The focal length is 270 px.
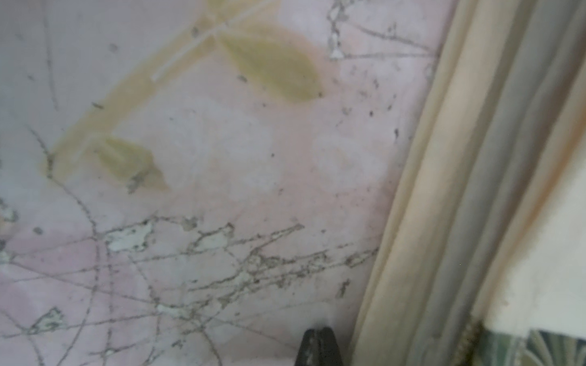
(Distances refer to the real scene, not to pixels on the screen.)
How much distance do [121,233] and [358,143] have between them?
0.08 metres

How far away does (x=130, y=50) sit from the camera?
0.253 feet

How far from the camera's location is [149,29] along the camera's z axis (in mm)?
76

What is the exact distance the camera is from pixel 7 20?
0.08m

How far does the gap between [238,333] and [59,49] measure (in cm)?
9.2

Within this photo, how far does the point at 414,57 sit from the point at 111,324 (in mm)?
123

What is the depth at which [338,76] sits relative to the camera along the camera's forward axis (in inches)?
3.06

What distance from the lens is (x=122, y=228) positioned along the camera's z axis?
87mm

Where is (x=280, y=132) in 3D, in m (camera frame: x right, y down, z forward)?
(-0.003, -0.014, 0.081)

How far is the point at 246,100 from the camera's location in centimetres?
7.9

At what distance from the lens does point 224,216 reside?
0.282 ft

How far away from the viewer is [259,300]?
0.301ft

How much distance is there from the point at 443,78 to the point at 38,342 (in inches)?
5.84

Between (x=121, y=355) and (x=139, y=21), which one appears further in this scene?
(x=121, y=355)

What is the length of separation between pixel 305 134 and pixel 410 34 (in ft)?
0.13

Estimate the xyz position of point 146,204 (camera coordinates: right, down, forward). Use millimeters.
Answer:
(-43, 6, 85)

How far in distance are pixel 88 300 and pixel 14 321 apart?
0.02 m

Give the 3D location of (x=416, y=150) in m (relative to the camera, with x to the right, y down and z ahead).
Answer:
(0.039, -0.009, 0.081)

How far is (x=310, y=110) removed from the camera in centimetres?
8.0
